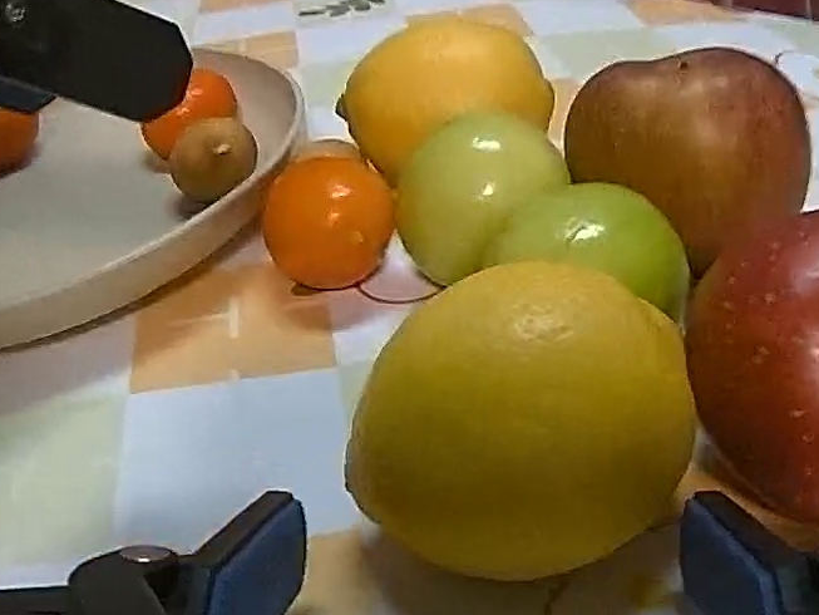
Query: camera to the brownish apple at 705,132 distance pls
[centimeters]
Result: About 22.0 centimeters.
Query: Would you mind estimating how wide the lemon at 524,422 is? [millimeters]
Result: The lemon at 524,422: about 49 millimeters.
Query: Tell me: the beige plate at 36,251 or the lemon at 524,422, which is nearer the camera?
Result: The nearer one is the lemon.
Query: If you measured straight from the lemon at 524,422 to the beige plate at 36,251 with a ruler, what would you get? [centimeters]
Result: The distance is about 22.4 centimeters.
